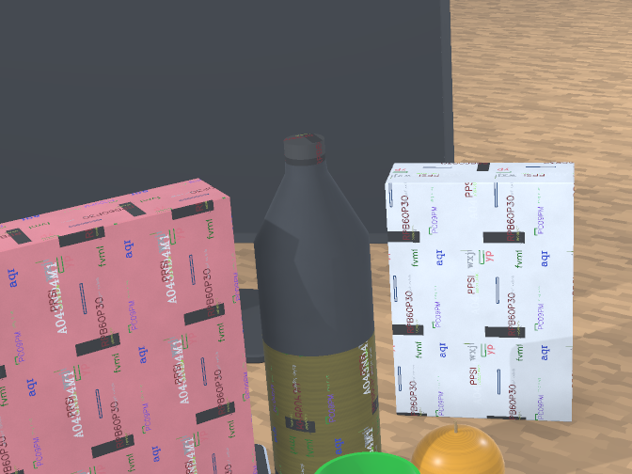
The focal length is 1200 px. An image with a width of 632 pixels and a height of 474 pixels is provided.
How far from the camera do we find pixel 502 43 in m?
2.55

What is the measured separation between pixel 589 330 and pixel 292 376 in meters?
0.46

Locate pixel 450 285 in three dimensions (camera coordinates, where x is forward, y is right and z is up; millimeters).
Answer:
(1058, 118, -43)

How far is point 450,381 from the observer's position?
1093 millimetres

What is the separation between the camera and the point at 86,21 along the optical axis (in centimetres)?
121.6

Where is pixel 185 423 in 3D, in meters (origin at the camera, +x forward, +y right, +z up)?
(0.881, -0.096, -0.137)

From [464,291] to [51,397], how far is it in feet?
1.30

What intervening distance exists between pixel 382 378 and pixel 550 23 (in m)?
1.70

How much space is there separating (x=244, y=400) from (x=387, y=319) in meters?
0.43

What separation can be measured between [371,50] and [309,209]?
1.131 ft

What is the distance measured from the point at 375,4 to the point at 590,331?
0.41 metres

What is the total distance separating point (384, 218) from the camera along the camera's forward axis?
1.24 metres

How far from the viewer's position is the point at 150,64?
1221 millimetres

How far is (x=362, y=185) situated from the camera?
1227 mm

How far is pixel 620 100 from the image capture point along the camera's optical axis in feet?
6.81

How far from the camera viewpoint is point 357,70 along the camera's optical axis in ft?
3.88

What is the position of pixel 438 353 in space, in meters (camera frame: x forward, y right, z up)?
(1.085, 0.111, -0.105)

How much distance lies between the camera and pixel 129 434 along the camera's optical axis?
860 mm
